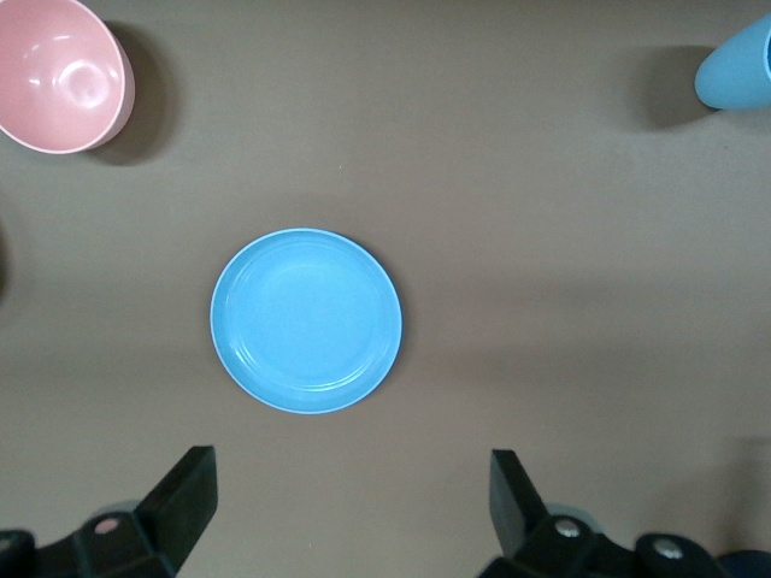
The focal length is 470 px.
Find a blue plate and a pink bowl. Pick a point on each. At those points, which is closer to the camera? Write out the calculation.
Blue plate: pixel (306, 312), depth ≈ 50.2 cm
Pink bowl: pixel (65, 69), depth ≈ 44.9 cm
Compare the depths: 44.9 < 50.2
Answer: pink bowl
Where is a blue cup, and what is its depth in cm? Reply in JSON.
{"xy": [735, 75], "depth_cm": 39.4}
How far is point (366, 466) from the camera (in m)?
0.54
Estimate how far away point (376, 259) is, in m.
0.49
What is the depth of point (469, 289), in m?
0.50
